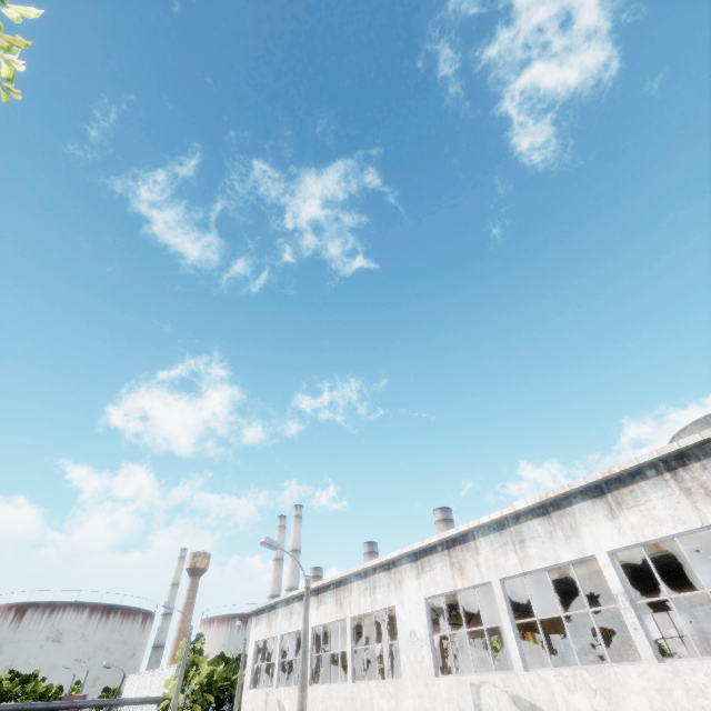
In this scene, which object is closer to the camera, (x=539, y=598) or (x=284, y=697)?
(x=284, y=697)

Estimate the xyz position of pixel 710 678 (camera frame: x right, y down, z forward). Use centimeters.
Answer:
(849, 772, 850)

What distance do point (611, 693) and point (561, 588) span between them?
1972 centimetres

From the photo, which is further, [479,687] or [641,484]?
[479,687]

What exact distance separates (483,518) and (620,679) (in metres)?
5.59

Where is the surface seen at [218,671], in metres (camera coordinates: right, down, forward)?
(-13.87, 31.95, 35.94)

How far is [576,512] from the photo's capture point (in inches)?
479

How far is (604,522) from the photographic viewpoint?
1138 centimetres

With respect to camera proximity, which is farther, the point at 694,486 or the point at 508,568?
the point at 508,568

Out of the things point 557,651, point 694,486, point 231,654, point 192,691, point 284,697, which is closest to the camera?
point 694,486

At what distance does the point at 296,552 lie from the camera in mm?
66688

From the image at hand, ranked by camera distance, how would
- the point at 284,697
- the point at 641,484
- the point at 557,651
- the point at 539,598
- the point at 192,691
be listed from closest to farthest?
the point at 641,484, the point at 284,697, the point at 539,598, the point at 557,651, the point at 192,691

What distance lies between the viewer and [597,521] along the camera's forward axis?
38.0 feet

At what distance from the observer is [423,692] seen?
14180mm

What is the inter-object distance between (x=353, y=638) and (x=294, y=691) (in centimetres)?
609

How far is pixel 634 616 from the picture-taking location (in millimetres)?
9992

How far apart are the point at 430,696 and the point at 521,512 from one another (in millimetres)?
8059

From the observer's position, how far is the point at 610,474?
11.4 metres

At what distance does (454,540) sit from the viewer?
15.6 metres

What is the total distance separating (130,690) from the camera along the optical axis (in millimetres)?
51438

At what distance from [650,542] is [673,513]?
1105 millimetres

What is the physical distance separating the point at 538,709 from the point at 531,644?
220 inches

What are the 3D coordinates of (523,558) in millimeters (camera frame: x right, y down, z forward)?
(6155, 7414, 13000)
